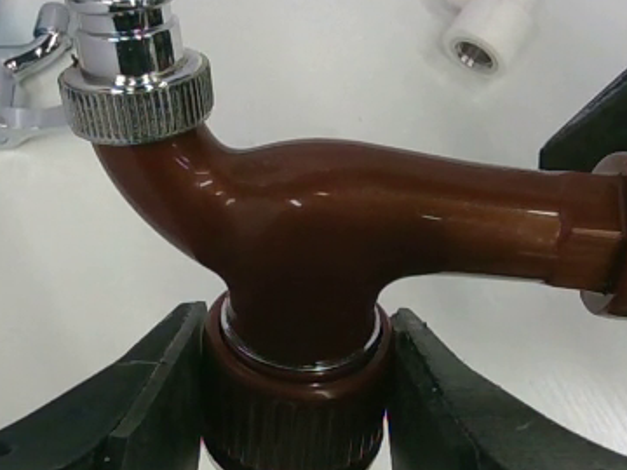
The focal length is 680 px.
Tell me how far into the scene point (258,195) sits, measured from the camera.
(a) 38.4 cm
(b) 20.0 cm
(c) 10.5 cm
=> c
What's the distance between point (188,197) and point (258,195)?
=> 1.1 cm
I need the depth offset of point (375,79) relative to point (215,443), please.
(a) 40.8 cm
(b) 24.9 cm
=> b
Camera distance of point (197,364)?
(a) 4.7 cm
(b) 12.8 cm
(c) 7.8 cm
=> b
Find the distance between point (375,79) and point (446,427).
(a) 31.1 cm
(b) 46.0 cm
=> a
